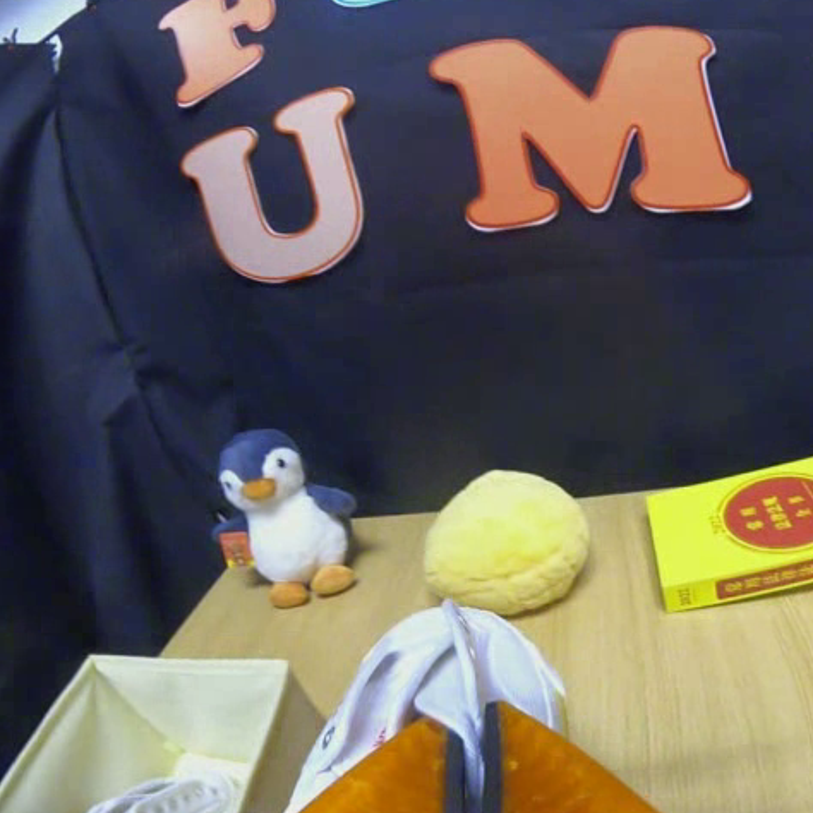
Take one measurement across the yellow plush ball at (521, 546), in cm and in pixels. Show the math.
True span ≈ 15.0 cm
Opposite edges: (432, 521), (586, 565)
Apparent span = sqrt((586 - 432)^2 + (565 - 521)^2) = 160 px
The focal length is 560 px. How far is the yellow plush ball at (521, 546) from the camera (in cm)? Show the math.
Distance from the camera = focal length * true span / apparent span = 560 * 15.0 / 160 = 52.5 cm
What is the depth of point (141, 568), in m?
0.885
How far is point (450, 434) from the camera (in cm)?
80.4
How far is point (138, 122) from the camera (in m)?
0.602
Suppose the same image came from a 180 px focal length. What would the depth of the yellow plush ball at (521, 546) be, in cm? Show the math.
Distance from the camera = focal length * true span / apparent span = 180 * 15.0 / 160 = 16.9 cm
